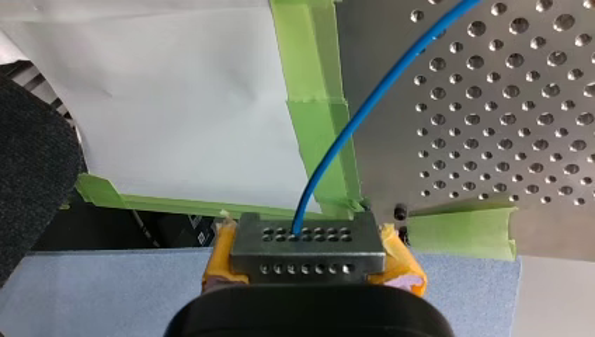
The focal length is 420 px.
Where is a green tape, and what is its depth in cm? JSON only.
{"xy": [463, 233], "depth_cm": 32.5}
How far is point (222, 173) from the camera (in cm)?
38.7
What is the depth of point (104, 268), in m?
0.451
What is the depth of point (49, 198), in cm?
39.5
